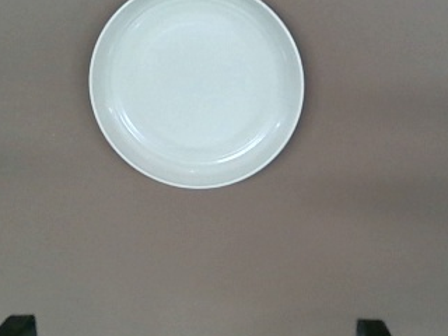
1. How much does the wrist need to advance for the fingertips to be even with the beige plate at (195, 83)? A rough figure will do. Reply in plain English.
Projected onto the approach axis, the distance from the fingertips to the beige plate at (195, 83) comes to 15 inches.
2. I need to center on the beige plate at (195, 83). Shift left or right? Reply in plain English.
Horizontally, the beige plate at (195, 83) is offset from the gripper to the left.
